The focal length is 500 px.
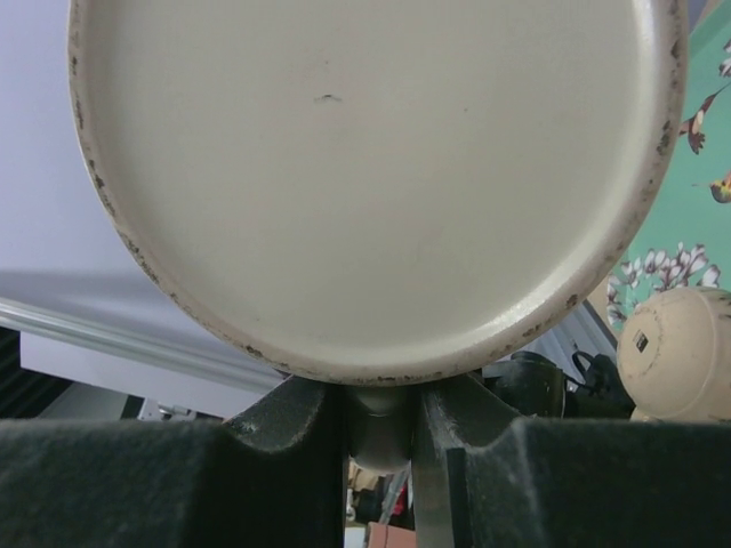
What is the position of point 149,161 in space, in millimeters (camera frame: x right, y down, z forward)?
(-41, -21, 95)

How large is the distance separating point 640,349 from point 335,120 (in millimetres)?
318

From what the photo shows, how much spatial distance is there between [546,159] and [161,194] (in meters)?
0.071

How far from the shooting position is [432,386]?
0.094 meters

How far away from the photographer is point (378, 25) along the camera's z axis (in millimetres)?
86

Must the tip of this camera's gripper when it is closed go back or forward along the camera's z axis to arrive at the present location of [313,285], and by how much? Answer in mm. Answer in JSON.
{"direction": "back", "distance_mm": 56}

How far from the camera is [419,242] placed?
0.294 ft

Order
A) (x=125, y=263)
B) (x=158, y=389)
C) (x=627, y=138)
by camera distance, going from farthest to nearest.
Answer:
(x=158, y=389)
(x=125, y=263)
(x=627, y=138)

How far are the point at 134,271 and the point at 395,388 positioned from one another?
74.2 cm

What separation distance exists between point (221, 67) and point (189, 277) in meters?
0.039

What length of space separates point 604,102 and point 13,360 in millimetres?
3405

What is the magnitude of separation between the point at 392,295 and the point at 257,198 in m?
0.031

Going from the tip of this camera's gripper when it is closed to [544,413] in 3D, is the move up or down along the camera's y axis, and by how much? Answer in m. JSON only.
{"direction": "down", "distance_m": 0.099}

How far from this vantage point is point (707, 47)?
484 mm

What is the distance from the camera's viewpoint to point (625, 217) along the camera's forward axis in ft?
0.278

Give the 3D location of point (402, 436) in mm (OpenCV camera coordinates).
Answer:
(8, 37, 111)

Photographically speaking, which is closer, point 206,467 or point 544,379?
point 206,467

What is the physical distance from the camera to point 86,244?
74.5 cm

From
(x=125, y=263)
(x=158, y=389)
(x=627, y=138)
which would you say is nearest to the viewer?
(x=627, y=138)

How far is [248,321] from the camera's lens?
9.4 cm

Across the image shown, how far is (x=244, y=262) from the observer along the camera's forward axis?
9.4 centimetres

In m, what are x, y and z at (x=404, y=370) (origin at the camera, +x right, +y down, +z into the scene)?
(0.007, 0.018, 0.091)

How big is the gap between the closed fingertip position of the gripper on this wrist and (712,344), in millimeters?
252

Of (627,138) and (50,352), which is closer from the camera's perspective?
(627,138)

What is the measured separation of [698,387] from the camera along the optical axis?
11.55 inches

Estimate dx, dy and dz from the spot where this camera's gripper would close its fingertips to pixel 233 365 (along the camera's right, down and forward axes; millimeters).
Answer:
(-211, 127, 634)

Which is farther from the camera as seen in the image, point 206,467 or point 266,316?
point 266,316
